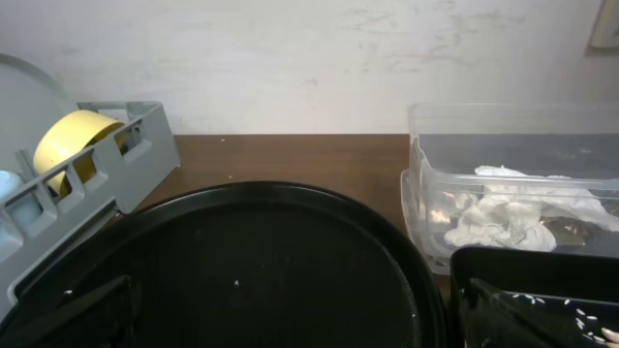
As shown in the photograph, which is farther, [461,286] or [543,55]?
[543,55]

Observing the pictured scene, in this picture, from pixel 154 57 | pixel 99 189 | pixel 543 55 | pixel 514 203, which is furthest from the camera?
pixel 154 57

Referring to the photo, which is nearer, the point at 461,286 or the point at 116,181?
the point at 461,286

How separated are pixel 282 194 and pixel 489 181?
24.6cm

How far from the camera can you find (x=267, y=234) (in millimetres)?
378

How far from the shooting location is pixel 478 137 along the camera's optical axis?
43.9 centimetres

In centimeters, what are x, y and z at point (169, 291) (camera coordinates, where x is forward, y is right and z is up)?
(31.2, -13.2, -11.1)

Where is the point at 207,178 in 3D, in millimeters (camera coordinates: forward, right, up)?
(504, -155, -6)

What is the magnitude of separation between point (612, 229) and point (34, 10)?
33.95 inches

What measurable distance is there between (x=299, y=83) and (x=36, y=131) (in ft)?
1.331

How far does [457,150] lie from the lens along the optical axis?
44.6 cm

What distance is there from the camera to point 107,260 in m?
0.351

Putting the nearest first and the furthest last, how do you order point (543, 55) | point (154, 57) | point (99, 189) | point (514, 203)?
point (514, 203), point (99, 189), point (543, 55), point (154, 57)

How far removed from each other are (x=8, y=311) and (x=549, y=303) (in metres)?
0.460

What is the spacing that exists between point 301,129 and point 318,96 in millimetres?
72

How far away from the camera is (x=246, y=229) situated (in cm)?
38.7

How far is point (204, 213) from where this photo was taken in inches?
16.53

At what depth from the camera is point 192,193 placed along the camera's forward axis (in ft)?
1.414

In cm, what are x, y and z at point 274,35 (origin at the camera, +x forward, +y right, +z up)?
(55.0, -5.8, 22.9)

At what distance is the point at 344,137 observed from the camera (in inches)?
23.96

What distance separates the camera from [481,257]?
0.288 metres

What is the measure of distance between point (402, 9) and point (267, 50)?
223 mm

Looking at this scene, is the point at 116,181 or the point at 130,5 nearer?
the point at 116,181
